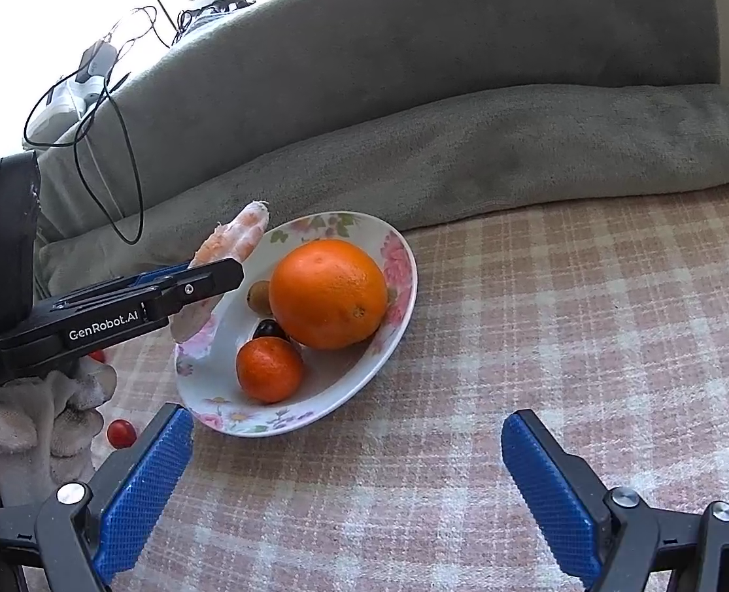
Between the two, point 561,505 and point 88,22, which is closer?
point 561,505

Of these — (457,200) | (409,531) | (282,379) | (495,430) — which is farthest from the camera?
(457,200)

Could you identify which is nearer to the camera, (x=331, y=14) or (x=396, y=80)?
(x=331, y=14)

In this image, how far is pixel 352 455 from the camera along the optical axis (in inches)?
8.13

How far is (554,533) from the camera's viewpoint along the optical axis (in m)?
0.074

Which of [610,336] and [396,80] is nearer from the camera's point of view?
[610,336]

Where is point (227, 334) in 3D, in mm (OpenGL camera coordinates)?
(-101, -29, -286)

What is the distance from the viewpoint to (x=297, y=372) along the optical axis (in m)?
0.229

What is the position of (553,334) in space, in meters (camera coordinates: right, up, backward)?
(0.107, -0.021, -0.209)

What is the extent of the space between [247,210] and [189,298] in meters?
0.076

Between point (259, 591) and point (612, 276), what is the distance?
270 mm

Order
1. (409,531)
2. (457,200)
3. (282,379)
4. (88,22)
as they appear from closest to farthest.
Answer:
(409,531)
(282,379)
(457,200)
(88,22)

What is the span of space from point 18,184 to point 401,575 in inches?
9.83

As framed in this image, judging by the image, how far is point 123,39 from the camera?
407 mm

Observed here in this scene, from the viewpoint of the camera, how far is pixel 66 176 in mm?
378

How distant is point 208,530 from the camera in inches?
7.80

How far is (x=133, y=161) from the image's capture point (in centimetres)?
35.2

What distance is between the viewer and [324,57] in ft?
0.866

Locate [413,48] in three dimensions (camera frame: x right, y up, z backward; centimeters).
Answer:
(3.7, 17.8, -24.9)

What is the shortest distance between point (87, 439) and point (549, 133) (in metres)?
0.348

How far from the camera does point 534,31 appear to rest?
21.9 cm

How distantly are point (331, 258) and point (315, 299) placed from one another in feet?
0.078

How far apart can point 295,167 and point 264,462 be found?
8.85 inches
